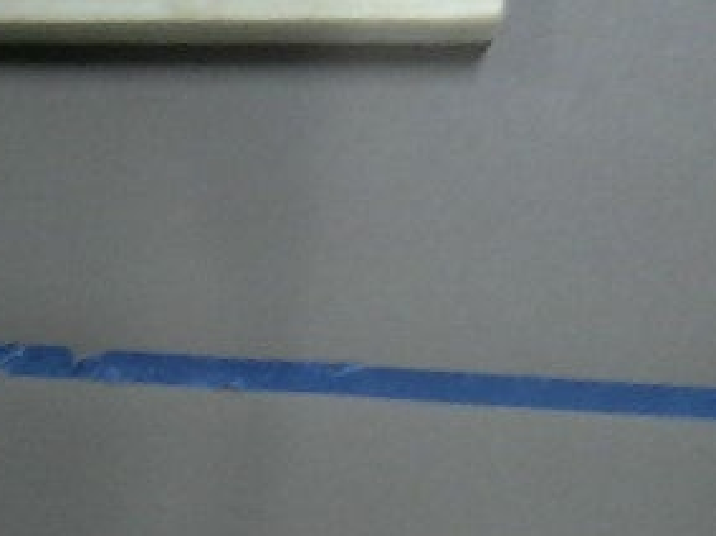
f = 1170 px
**I want to know how far the spot at pixel (299, 410) is from the camera. I need it in centimetres. Reply in plain English.**
Approximately 35.6 cm.

**I want to know how far the spot at pixel (616, 431) is from the camera. I need it in centimetres. Reply in plain English.**
Approximately 36.1 cm.

**I want to know how far the spot at pixel (669, 213) is from the camera. I need it in centimetres. Reply in plain English.**
Approximately 37.1 cm.

**I want to know how far the spot at pixel (277, 228) is from the camera. I need it in centimetres. Reply in plain English.**
Approximately 36.3 cm.

